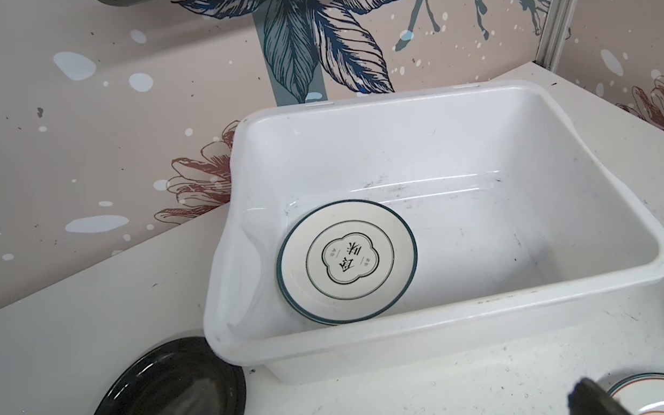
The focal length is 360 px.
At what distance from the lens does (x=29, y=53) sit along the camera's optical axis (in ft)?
1.366

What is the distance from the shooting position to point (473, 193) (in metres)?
0.546

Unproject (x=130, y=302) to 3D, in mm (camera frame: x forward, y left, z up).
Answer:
(519, 250, -112)

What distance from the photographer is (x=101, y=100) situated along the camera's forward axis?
46.9 cm

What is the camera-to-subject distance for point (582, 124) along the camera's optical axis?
24.27 inches

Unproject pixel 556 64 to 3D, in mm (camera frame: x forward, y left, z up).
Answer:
(788, -545, 325)

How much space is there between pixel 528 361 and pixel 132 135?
21.54 inches

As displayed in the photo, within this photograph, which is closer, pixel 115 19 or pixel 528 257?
pixel 115 19

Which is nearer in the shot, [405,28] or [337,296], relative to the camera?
[337,296]

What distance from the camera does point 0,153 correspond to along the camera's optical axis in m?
0.457

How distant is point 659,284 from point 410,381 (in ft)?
1.130

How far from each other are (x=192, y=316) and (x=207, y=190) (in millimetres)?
188

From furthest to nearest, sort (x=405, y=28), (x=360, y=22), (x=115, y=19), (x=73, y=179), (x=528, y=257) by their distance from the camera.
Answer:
1. (x=405, y=28)
2. (x=360, y=22)
3. (x=73, y=179)
4. (x=528, y=257)
5. (x=115, y=19)

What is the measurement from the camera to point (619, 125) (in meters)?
0.603

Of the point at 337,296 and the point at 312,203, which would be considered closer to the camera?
the point at 337,296

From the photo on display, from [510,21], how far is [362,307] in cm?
63.9

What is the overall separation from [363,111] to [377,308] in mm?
243

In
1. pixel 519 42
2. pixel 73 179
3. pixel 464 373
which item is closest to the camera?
pixel 464 373

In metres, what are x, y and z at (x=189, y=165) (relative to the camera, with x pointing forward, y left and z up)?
(0.566, 0.200, 0.059)

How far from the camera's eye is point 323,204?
1.876ft

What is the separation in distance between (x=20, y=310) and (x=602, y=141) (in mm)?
905

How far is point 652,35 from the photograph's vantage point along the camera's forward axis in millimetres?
579

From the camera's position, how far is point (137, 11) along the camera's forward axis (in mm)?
432
